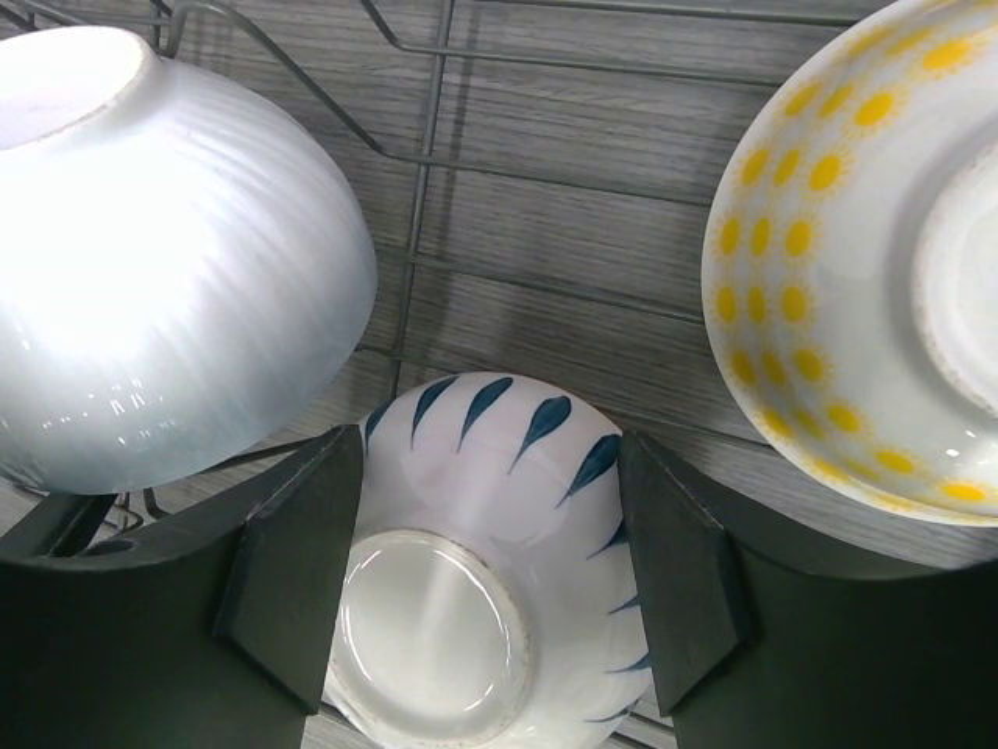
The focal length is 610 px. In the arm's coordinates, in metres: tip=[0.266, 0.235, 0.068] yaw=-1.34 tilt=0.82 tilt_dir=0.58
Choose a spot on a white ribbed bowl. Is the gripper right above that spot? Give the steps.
White ribbed bowl: pixel (189, 273)
Where the gripper would land: (489, 447)
Error right in the image: about -0.048 m
Error up in the image: about 0.041 m
Image right, in the arm's axes = (cos(yaw), sin(yaw)) = (cos(-1.34), sin(-1.34)) = (0.229, -0.973)
Image up, in the arm's axes = (-sin(yaw), cos(yaw)) = (0.973, 0.229)
Move = error right * image right + error up * image up = -0.048 * (0.229, -0.973) + 0.041 * (0.973, 0.229) = (0.029, 0.056) m
Target = tip + move = (0.266, 0.235) + (0.029, 0.056) = (0.295, 0.291) m
Length of the move = sqrt(0.029^2 + 0.056^2) = 0.063 m
Lined up (within 0.02 m)? 0.063 >= 0.02, so no
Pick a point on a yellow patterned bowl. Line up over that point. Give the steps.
Yellow patterned bowl: pixel (850, 250)
Where the gripper would land: (489, 447)
Error right in the image: about 0.073 m
Error up in the image: about 0.045 m
Image right, in the arm's axes = (cos(yaw), sin(yaw)) = (cos(-1.34), sin(-1.34)) = (0.229, -0.973)
Image up, in the arm's axes = (-sin(yaw), cos(yaw)) = (0.973, 0.229)
Move = error right * image right + error up * image up = 0.073 * (0.229, -0.973) + 0.045 * (0.973, 0.229) = (0.061, -0.061) m
Target = tip + move = (0.266, 0.235) + (0.061, -0.061) = (0.327, 0.174) m
Length of the move = sqrt(0.061^2 + (-0.061)^2) = 0.086 m
Lined up before moving (within 0.02 m)? 0.086 >= 0.02, so no
